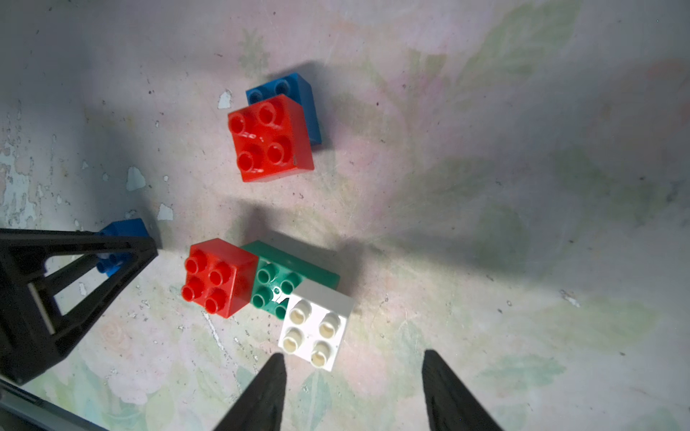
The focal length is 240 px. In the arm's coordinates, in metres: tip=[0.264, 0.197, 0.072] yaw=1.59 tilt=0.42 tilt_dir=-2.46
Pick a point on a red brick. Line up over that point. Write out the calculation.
Red brick: at (220, 275)
Spot straight below the gripper: (374, 292)
Gap right in the image ≈ -0.080 m
Gap up in the image ≈ 0.017 m
Image right, in the arm's axes = (cos(yaw), sin(yaw)) = (cos(1.59), sin(1.59)) = (-0.019, 1.000)
Image up, in the arm's axes = (-sin(yaw), cos(yaw)) = (-1.000, -0.019)
Move = gap right * image right + gap up * image up = -0.080 * (-0.019, 1.000) + 0.017 * (-1.000, -0.019) = (-0.015, -0.080) m
Goal = tip + move = (0.264, 0.197) + (-0.015, -0.080) = (0.249, 0.117) m
Length of the move = sqrt((-0.015)^2 + (-0.080)^2) = 0.081 m
Already lined up (within 0.02 m)? 0.081 >= 0.02, so no
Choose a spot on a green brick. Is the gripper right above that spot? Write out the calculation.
Green brick: at (284, 275)
Spot straight below the gripper: (374, 292)
Gap right in the image ≈ -0.052 m
Gap up in the image ≈ 0.012 m
Image right, in the arm's axes = (cos(yaw), sin(yaw)) = (cos(1.59), sin(1.59)) = (-0.019, 1.000)
Image up, in the arm's axes = (-sin(yaw), cos(yaw)) = (-1.000, -0.019)
Move = gap right * image right + gap up * image up = -0.052 * (-0.019, 1.000) + 0.012 * (-1.000, -0.019) = (-0.011, -0.052) m
Goal = tip + move = (0.264, 0.197) + (-0.011, -0.052) = (0.253, 0.145) m
Length of the move = sqrt((-0.011)^2 + (-0.052)^2) = 0.053 m
Lined up (within 0.02 m)? 0.053 >= 0.02, so no
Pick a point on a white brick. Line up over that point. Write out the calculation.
White brick: at (315, 327)
Spot straight below the gripper: (374, 292)
Gap right in the image ≈ -0.024 m
Gap up in the image ≈ -0.005 m
Image right, in the arm's axes = (cos(yaw), sin(yaw)) = (cos(1.59), sin(1.59)) = (-0.019, 1.000)
Image up, in the arm's axes = (-sin(yaw), cos(yaw)) = (-1.000, -0.019)
Move = gap right * image right + gap up * image up = -0.024 * (-0.019, 1.000) + (-0.005) * (-1.000, -0.019) = (0.005, -0.024) m
Goal = tip + move = (0.264, 0.197) + (0.005, -0.024) = (0.269, 0.173) m
Length of the move = sqrt(0.005^2 + (-0.024)^2) = 0.025 m
Already lined up (within 0.02 m)? 0.025 >= 0.02, so no
